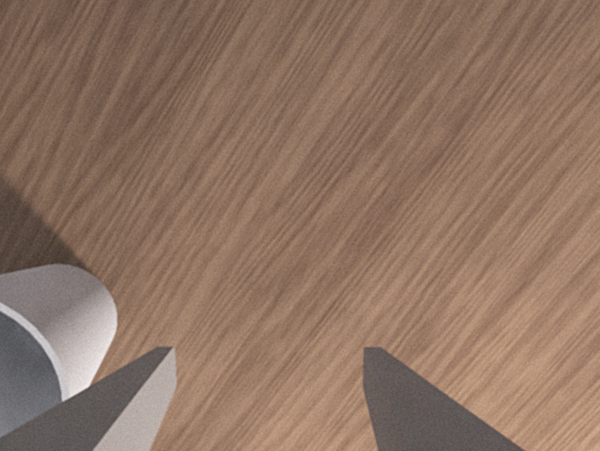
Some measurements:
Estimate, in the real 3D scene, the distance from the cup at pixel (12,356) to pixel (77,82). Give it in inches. 5.9 inches
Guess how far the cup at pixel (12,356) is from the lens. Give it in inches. 9.2 inches
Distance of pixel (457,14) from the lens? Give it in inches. 8.5 inches
